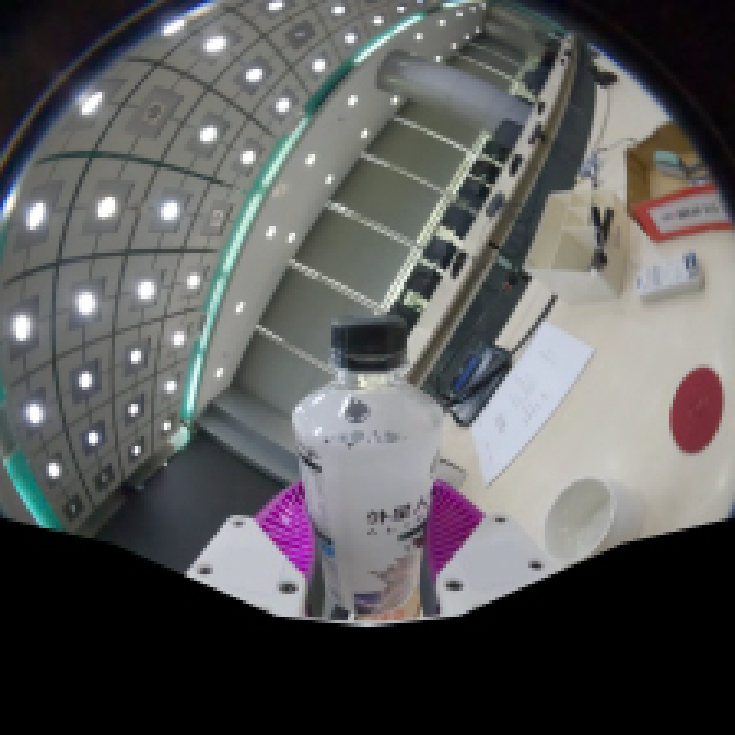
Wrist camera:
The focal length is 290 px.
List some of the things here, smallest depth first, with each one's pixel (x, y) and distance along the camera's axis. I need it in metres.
1. white box: [559, 254], 0.418 m
2. white paper sheet: [552, 359], 0.447 m
3. black electronic device: [477, 378], 0.652 m
4. black electronic device: [497, 201], 1.552 m
5. black office chair: [457, 218], 4.303 m
6. black office chair: [474, 191], 4.317 m
7. black office chair: [480, 168], 4.345 m
8. black office chair: [438, 251], 4.549 m
9. black office chair: [424, 280], 4.594 m

